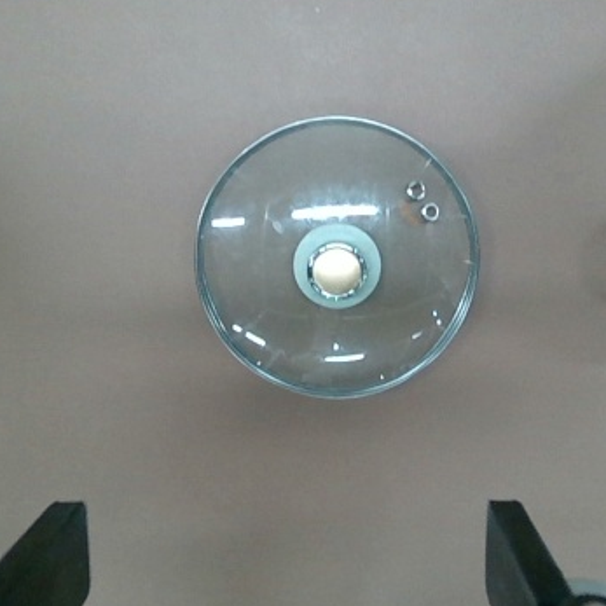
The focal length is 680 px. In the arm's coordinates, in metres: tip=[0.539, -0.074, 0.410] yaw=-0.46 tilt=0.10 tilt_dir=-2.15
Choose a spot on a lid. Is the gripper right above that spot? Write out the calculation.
Lid: at (336, 254)
Going straight down, the gripper lands at: (324, 251)
Error right in the picture: about 0.008 m
Error up in the picture: about -0.001 m
Picture right, in the arm's axes = (cos(yaw), sin(yaw)) = (cos(-0.46), sin(-0.46)) = (0.896, -0.444)
Picture up, in the arm's axes = (-sin(yaw), cos(yaw)) = (0.444, 0.896)
Move = error right * picture right + error up * picture up = 0.008 * (0.896, -0.444) + (-0.001) * (0.444, 0.896) = (0.007, -0.004) m
New position = tip + move = (0.539, -0.074) + (0.007, -0.004) = (0.546, -0.078) m
Distance to move = sqrt(0.007^2 + (-0.004)^2) = 0.008 m
Lined up (within 0.02 m)? 0.008 < 0.02, so yes
